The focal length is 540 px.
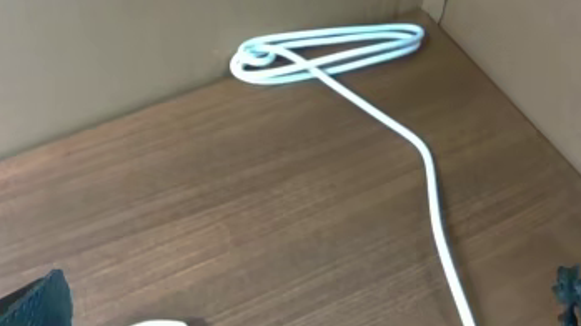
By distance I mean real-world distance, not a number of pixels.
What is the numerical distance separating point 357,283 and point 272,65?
23.9 cm

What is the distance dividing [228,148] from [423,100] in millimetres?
202

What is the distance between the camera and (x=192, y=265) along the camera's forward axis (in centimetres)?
45.5

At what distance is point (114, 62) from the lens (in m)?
0.477

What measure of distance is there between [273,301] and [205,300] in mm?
53

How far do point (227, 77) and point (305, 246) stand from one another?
20.1 cm

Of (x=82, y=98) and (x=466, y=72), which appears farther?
(x=466, y=72)

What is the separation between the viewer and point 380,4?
0.568m

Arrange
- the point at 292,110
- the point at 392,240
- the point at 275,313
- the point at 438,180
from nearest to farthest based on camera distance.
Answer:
the point at 275,313
the point at 392,240
the point at 438,180
the point at 292,110

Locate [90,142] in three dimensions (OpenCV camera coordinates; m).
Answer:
(-0.185, -0.021, 0.519)

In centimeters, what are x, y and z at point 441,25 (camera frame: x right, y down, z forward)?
(17.3, -15.6, 59.2)

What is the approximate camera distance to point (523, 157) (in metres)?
0.505

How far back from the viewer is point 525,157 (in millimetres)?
505

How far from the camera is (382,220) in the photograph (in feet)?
1.554

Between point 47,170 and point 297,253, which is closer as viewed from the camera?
point 297,253

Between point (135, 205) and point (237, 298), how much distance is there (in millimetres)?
123

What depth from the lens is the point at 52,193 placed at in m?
0.491

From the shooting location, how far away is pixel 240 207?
48.3 centimetres

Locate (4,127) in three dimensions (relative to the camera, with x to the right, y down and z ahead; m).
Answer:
(-0.245, -0.032, 0.482)

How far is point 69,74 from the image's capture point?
1.528 ft

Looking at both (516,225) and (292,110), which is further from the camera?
(292,110)

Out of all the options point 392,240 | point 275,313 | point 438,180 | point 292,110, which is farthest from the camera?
point 292,110

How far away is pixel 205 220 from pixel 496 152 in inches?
10.99
